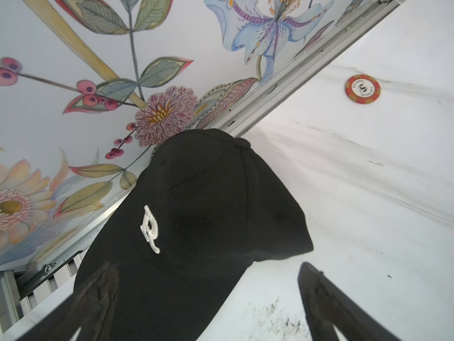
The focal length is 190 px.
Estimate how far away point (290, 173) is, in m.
0.223
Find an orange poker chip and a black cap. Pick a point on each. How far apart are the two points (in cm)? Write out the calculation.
Orange poker chip: pixel (363, 89), depth ~ 24.1 cm
Black cap: pixel (208, 216), depth ~ 14.2 cm
Gap in the image plane ~ 23.2 cm
Depth gap = 24.1 - 14.2 = 9.9 cm
Straight-line distance = sqrt(gap in the image plane**2 + depth gap**2) = sqrt(23.2**2 + 9.9**2) = 25.2 cm
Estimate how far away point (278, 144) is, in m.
0.235
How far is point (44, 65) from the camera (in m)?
0.130
